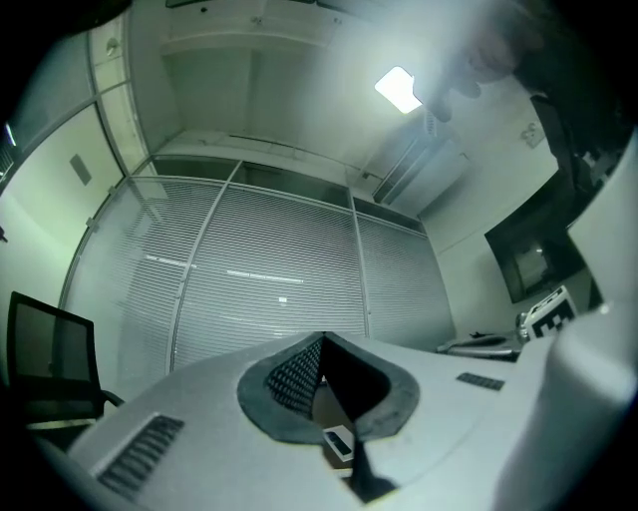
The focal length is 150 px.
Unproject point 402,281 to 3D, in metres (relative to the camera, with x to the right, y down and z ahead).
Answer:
(0.798, 0.251, 1.392)

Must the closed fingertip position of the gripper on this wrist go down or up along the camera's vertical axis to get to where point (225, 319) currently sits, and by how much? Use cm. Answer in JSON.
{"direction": "down", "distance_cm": 32.4}

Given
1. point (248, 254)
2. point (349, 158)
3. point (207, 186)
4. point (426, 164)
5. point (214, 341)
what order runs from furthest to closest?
point (349, 158) → point (426, 164) → point (207, 186) → point (248, 254) → point (214, 341)

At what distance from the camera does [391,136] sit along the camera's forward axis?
5.462 ft

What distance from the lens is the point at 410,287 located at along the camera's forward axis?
1398 millimetres

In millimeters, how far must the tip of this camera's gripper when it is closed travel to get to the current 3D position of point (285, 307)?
907

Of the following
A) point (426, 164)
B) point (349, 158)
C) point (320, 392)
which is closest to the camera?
point (320, 392)

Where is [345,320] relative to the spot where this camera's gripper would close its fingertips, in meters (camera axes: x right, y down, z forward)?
(0.159, 0.411, 0.927)

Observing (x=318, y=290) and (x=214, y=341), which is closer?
(x=214, y=341)

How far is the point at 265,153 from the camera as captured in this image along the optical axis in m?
1.604

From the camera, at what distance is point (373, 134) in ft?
5.498

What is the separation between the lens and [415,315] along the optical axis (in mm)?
1266

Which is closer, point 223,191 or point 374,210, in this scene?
point 223,191

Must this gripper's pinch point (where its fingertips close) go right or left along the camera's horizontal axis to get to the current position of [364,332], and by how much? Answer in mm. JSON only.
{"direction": "right", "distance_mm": 309}

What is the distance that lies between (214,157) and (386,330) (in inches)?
96.92

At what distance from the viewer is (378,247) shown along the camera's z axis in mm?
1493

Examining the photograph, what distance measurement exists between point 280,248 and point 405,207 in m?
1.849

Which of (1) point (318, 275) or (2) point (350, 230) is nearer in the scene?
(1) point (318, 275)

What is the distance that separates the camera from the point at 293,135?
1.745m

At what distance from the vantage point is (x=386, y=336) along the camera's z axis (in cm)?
107.8

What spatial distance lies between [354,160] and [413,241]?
149.1cm

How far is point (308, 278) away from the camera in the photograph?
3.563ft

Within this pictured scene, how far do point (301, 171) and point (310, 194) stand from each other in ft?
1.278

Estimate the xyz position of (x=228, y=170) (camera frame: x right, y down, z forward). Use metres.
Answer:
(-0.988, -0.918, 1.310)

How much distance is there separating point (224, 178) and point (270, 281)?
1.172 metres

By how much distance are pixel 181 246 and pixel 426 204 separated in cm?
276.6

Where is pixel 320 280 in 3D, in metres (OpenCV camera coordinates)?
(-0.014, 0.180, 1.113)
